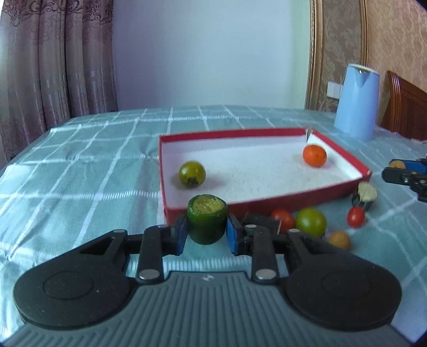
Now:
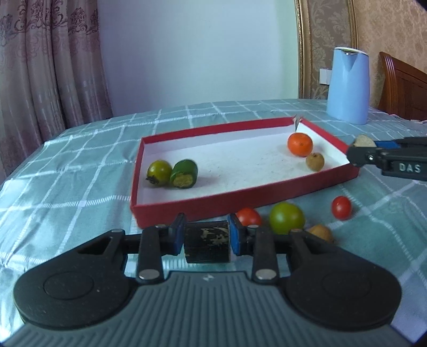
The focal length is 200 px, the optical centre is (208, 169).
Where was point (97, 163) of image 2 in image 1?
[111, 155]
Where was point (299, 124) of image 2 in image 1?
[312, 135]
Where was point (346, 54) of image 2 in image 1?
[359, 72]
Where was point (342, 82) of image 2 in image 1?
[352, 99]
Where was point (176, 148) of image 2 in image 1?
[195, 149]
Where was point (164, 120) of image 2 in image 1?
[178, 118]
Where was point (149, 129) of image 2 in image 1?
[163, 126]
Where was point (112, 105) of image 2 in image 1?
[118, 98]
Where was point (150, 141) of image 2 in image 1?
[168, 139]
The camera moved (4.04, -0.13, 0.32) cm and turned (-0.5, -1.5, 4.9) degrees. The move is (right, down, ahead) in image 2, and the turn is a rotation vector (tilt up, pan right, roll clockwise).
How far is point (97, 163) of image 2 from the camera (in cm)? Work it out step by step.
Match in image 1: (111, 155)
Lens distortion: too large to triangulate
Depth ≈ 33.7 cm
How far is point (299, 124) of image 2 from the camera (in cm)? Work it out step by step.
Match in image 1: (312, 135)
Lens distortion: too large to triangulate
Depth ≈ 38.5 cm
